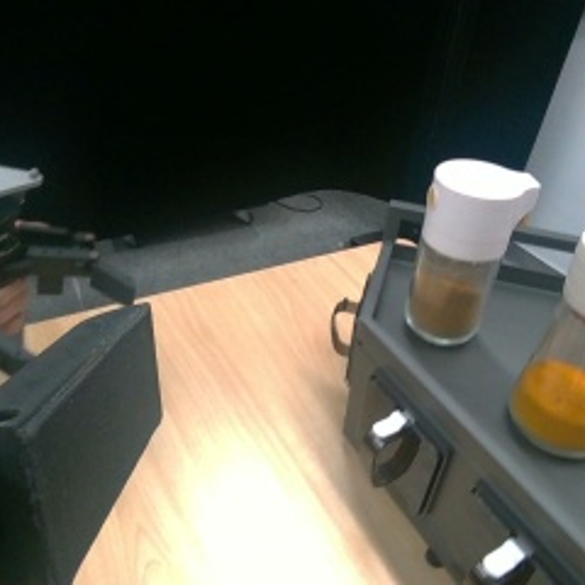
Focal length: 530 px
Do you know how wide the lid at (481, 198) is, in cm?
roughly 5.8 cm
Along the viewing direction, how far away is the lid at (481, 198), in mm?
It's about 327 mm away.
